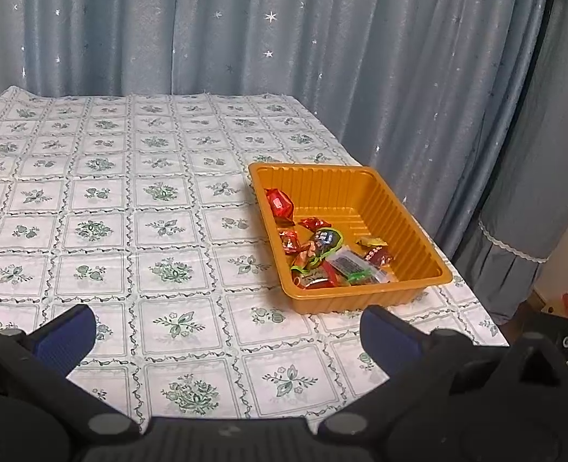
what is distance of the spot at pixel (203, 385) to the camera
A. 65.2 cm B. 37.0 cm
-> B.
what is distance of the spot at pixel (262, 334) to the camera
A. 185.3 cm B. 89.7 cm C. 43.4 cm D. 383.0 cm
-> C.
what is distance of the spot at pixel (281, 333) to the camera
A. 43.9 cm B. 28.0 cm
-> A.
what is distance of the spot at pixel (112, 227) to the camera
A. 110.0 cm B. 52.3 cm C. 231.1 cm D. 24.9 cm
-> B.
